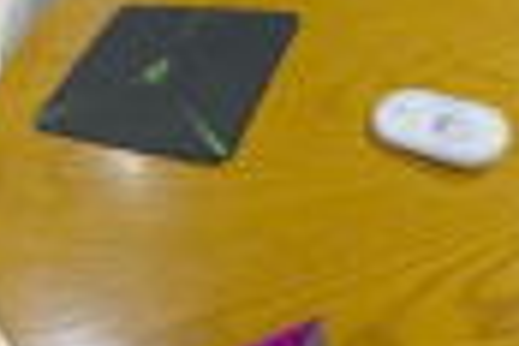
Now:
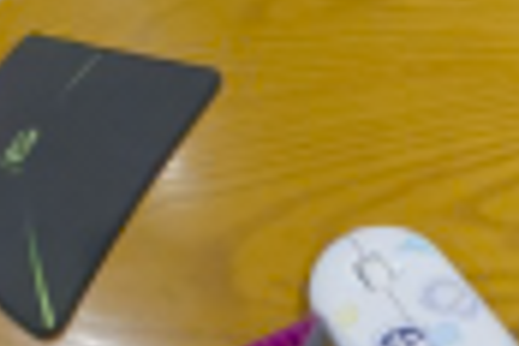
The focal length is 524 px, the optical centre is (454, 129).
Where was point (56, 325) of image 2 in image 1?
[228, 153]
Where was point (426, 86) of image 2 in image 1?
[425, 13]
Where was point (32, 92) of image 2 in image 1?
[148, 39]
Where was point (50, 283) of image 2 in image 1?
[217, 134]
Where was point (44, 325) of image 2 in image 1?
[219, 155]
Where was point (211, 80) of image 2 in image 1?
[292, 20]
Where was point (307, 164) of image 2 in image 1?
[367, 55]
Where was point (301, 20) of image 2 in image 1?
out of view
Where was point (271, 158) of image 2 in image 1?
[345, 54]
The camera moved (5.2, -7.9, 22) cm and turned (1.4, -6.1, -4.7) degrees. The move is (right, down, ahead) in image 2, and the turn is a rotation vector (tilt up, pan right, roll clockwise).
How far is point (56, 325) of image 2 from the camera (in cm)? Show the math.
In image 1: (228, 153)
Lens distortion: too large to triangulate
Depth by eye ~ 18.2 cm
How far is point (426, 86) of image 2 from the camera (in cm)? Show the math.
In image 1: (425, 13)
Lens distortion: small
With the camera's turn undone = (425, 13) rotated by (-1.4, 6.1, 4.7) degrees = (490, 27)
Parallax in x = 490 - 426 = 64 px
Pixels from centre = 490 - 454 = 36 px
Depth = (focal length * move right - pixels from centre * move ahead) / parallax = (524 * 5.2 - 36 * 22) / 64 = (2724.8 - 792) / 64 = 1932.8 / 64 = 30.2 cm
